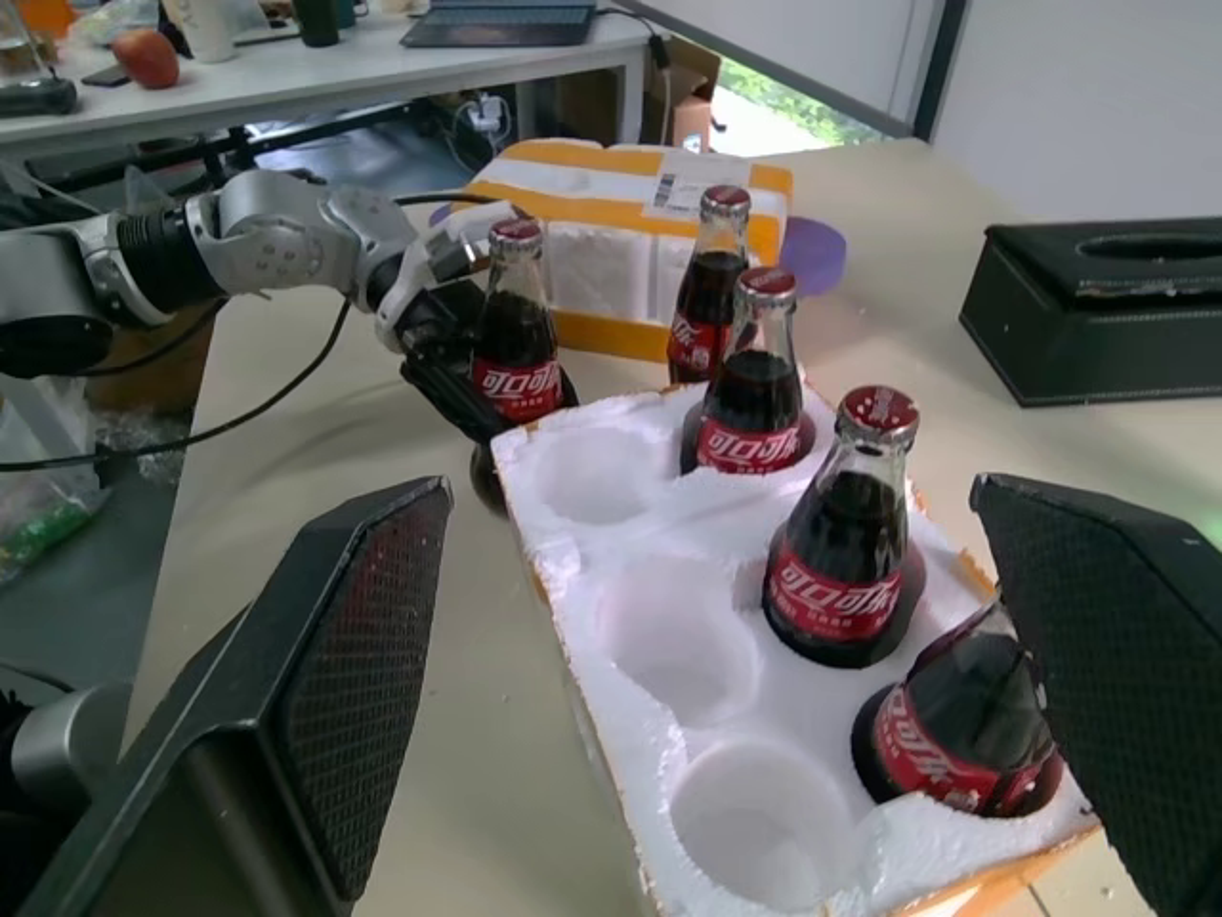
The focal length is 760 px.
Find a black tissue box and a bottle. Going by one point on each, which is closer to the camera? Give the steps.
Black tissue box: pixel (1083, 314), depth ≈ 49.6 cm
Bottle: pixel (837, 553), depth ≈ 28.2 cm
Comparison: 28.2 < 49.6
Answer: bottle
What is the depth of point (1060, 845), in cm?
22.9
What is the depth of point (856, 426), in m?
0.260
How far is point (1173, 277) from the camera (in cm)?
48.8
